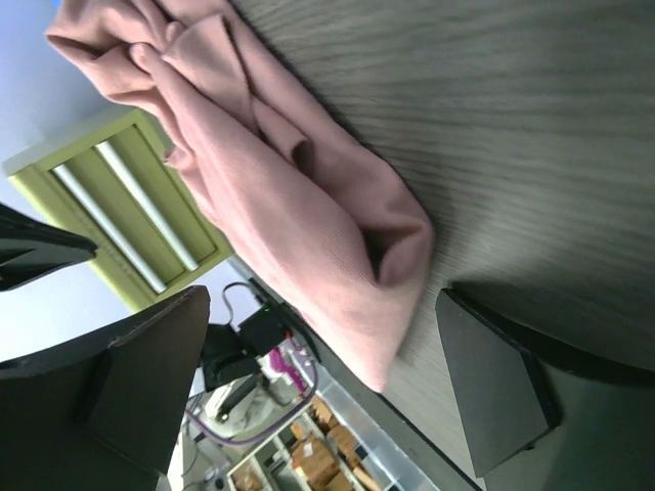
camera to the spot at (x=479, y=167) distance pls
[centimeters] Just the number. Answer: 9.6
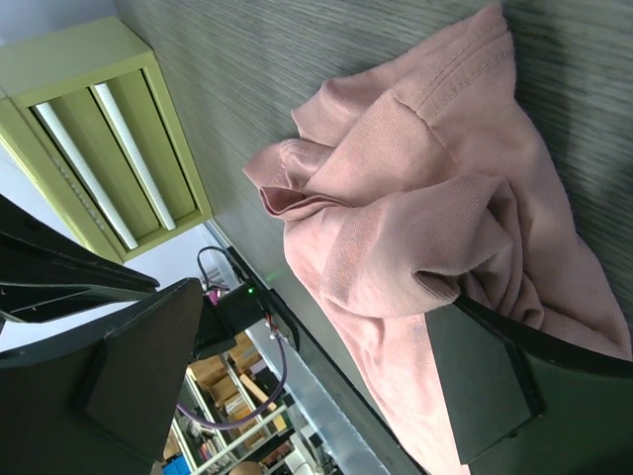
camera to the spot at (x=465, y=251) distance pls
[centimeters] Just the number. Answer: 10.8
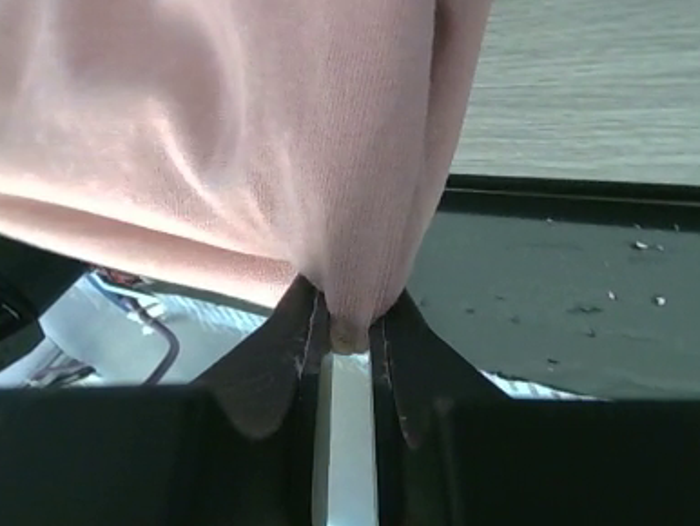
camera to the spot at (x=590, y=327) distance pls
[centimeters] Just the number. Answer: 28.5
